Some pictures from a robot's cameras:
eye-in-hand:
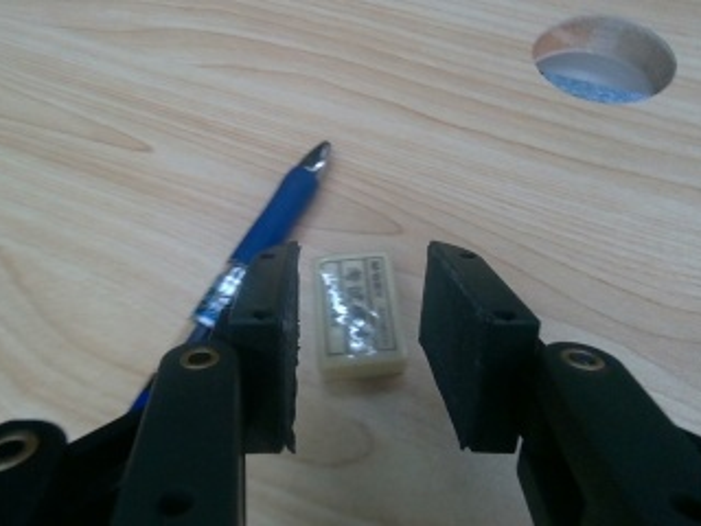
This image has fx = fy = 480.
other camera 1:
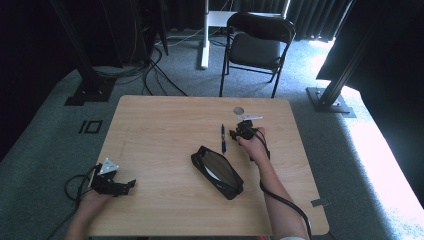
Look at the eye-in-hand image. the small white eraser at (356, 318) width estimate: 19mm
